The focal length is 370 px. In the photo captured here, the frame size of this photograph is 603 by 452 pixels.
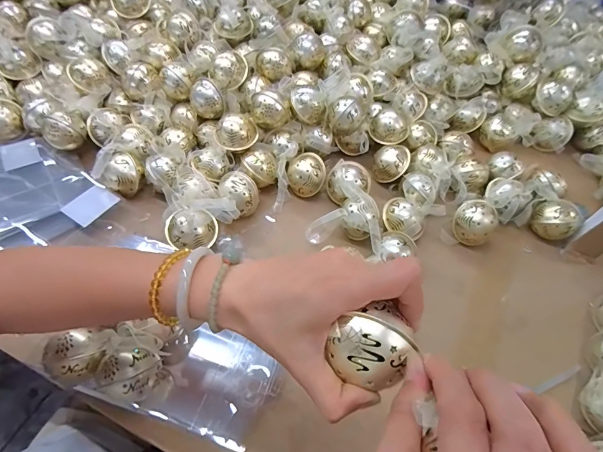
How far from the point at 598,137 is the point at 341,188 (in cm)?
45.2

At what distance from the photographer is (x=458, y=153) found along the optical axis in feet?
1.819

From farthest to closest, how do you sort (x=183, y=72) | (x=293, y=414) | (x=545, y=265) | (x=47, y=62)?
(x=47, y=62) > (x=183, y=72) > (x=545, y=265) > (x=293, y=414)

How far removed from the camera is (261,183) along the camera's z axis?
52.4cm

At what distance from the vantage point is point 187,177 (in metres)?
0.482

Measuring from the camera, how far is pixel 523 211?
1.715 feet

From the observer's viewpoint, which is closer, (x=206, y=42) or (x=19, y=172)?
(x=19, y=172)

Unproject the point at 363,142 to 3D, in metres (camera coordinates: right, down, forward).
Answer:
(0.095, -0.127, 0.566)

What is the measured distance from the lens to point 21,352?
1.144m

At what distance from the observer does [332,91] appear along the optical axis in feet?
1.752

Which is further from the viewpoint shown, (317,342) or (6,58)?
(6,58)

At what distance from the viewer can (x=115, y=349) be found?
1.127 feet

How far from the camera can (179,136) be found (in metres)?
0.526

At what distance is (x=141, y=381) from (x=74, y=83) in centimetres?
45.2

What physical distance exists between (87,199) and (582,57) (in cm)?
81.9

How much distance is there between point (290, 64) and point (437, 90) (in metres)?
0.243

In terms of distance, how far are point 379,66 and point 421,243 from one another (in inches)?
11.43

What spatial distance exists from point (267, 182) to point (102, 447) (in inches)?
16.13

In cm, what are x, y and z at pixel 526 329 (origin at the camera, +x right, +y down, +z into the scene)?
(26.5, 12.2, 43.7)

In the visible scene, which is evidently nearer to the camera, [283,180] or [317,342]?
[317,342]

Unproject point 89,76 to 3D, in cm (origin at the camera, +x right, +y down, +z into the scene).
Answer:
(-31.0, -21.9, 54.1)

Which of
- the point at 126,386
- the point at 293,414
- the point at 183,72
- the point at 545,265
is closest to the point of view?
the point at 126,386

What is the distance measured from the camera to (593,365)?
40.0 cm
